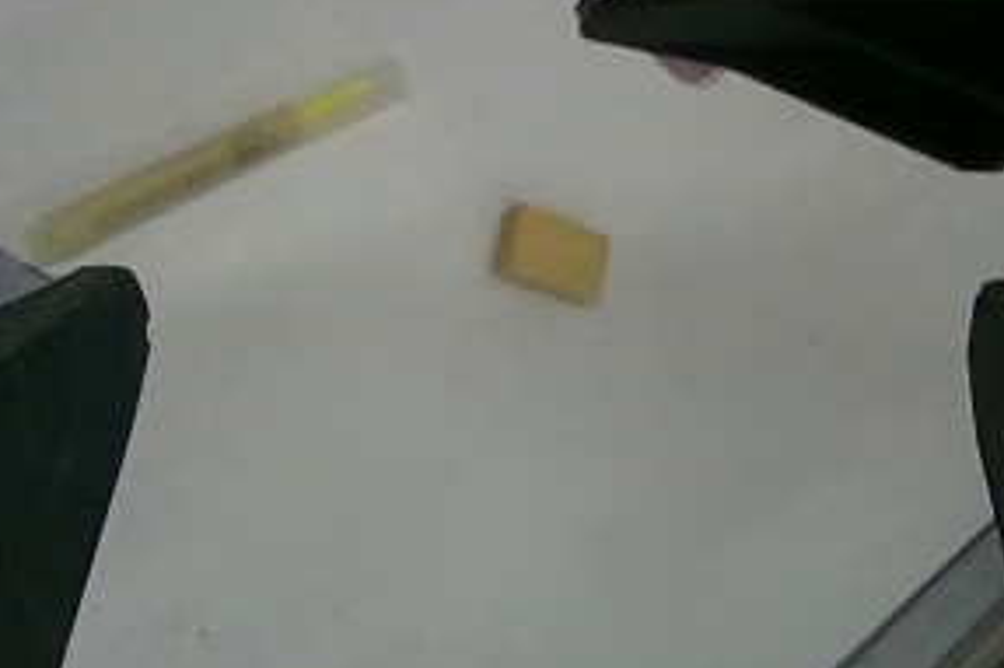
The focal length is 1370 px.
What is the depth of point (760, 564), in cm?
43.6
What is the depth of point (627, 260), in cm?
44.0
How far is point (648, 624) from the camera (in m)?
0.41
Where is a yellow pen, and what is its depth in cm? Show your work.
Position in the image: (358, 96)
Edge pixels: (31, 248), (401, 73)
Size in pixels = √((401 - 31)² + (248 - 73)²) = 409 px
Physical size ≈ 11.8 cm
Depth = focal length · physical size / size in pixels = 1370 · 11.8 / 409 = 39.5 cm
